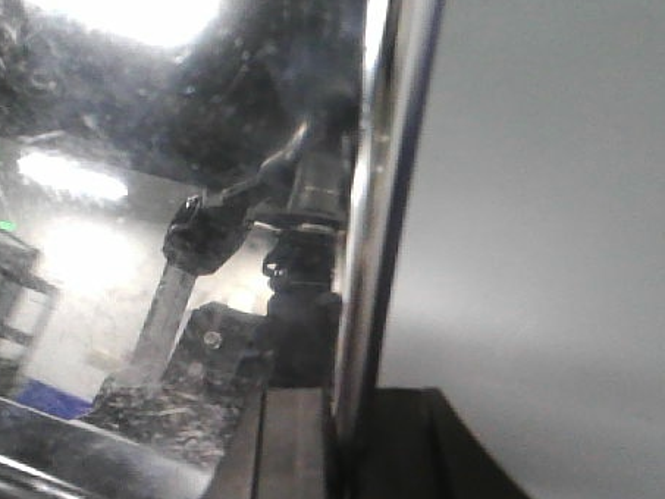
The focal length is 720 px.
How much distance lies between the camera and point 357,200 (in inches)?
6.15

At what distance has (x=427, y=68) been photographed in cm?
21.1

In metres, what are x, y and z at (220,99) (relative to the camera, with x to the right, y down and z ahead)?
(-0.025, -0.034, 0.164)

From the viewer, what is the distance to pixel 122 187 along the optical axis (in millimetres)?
171

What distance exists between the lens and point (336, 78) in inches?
6.24

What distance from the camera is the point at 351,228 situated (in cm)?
15.3

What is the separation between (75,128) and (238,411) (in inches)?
3.04

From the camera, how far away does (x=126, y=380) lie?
0.18m

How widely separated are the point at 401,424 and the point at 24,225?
0.12 metres

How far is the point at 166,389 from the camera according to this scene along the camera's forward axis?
176mm

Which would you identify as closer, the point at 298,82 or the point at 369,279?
the point at 369,279

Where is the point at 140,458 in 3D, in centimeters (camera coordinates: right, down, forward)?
(-4.9, 5.3, 18.6)

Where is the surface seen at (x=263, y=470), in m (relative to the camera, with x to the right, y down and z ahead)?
(-0.008, 0.027, 0.088)

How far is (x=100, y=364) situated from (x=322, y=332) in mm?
54

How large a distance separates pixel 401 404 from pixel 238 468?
0.080ft

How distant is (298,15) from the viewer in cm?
16.0

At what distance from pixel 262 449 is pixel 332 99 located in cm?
9.1

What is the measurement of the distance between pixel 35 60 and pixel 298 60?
6.3cm

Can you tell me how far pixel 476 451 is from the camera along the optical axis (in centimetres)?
8.9

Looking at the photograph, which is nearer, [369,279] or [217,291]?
[369,279]
